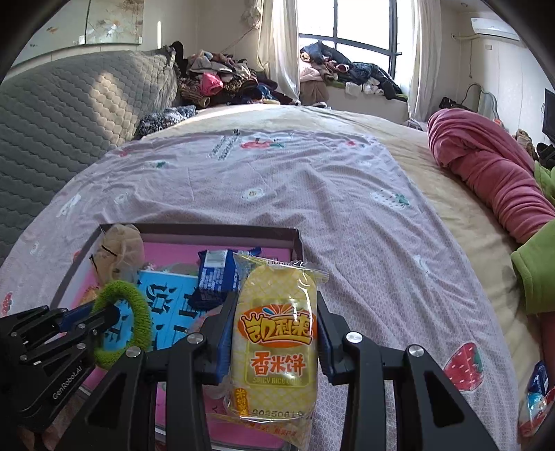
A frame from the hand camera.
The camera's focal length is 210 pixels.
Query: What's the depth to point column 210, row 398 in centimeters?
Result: 13.3
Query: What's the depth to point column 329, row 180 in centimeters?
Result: 35.9
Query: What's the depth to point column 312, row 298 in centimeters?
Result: 9.7
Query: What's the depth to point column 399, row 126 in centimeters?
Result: 96.8
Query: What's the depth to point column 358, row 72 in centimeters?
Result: 175.2
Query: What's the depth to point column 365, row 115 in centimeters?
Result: 108.7
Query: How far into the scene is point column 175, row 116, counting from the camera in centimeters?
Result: 89.7
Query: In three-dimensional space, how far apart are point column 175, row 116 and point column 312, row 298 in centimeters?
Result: 119.4
